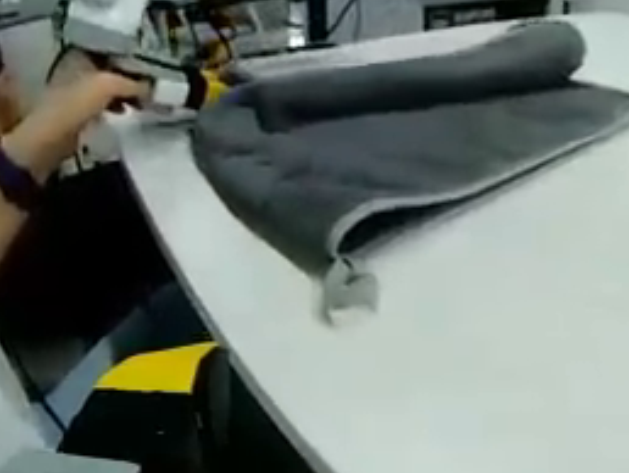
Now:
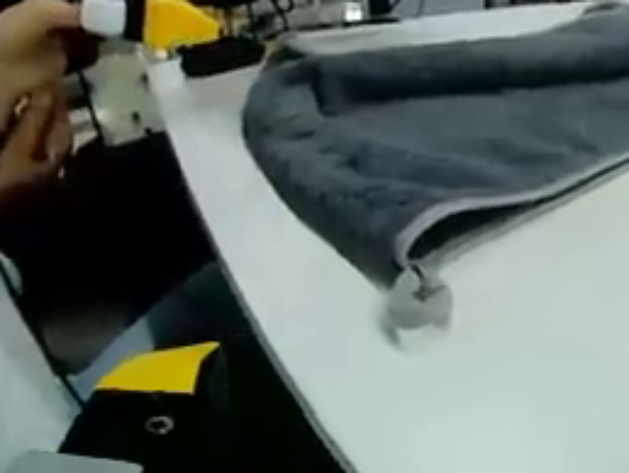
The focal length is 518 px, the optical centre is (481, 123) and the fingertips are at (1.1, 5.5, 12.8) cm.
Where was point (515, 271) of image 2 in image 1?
[440, 265]
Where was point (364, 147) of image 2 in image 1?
[301, 160]
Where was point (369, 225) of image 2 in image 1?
[304, 226]
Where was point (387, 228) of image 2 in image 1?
[320, 227]
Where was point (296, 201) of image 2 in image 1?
[240, 209]
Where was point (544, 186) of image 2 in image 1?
[465, 187]
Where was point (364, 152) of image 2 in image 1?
[301, 165]
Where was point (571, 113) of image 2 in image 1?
[494, 122]
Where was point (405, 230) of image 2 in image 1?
[335, 226]
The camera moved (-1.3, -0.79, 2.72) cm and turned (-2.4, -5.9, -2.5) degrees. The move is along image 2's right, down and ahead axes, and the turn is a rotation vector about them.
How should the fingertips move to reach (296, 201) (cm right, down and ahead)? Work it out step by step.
In image 1: (240, 209)
Lens distortion: too large to triangulate
Depth ≈ 26.0 cm
Right of the camera ≈ -9.8 cm
Down from the camera ≈ 4.1 cm
From the fingertips = (right, down, depth) - fingertips = (-9.8, 4.1, 26.0) - (1.1, 5.5, 12.8) = (-10.9, -1.4, 13.2) cm
Is that point where the fingertips would close? no
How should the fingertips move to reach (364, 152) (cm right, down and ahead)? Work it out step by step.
In image 1: (301, 165)
Lens distortion: small
Corrected for the turn = (301, 165) rotated by (2.4, 5.9, 2.5) degrees = (358, 136)
Parallax in y = 136 - 152 = -16 px
Pixels from centre = 136 - 123 = 13 px
Depth = (focal length · move down - pixels from centre · move ahead) / parallax = (518 · (-0.79) - 13 · 2.72) / (-16) = (-409.22 - 35.36) / (-16) = -444.58 / (-16) = 27.8 cm
Right of the camera = (x - centre x) · depth / focal length = (364 - 481) · 27.8 / 518 = -6.3 cm
Down from the camera = (y - centre y) · depth / focal length = (152 - 123) · 27.8 / 518 = 1.6 cm
From the fingertips = (right, down, depth) - fingertips = (-6.3, 1.6, 27.8) - (1.1, 5.5, 12.8) = (-7.4, -3.9, 15.0) cm
Is that point where the fingertips would close? no
